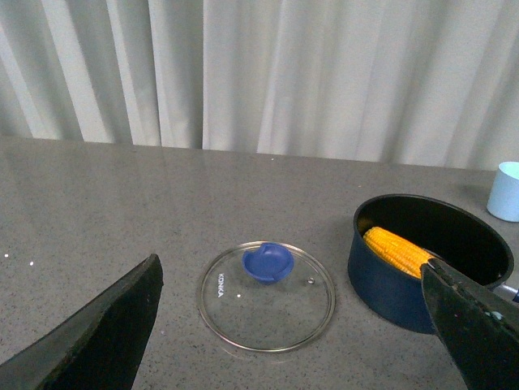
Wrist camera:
To be in line with the pot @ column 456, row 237, the fingertips should slide 25.2 centimetres right.
The lateral move that lines the hand up with the corn is 16.5 centimetres right.
Seen from the camera, the corn lies at a depth of 37.7 centimetres.
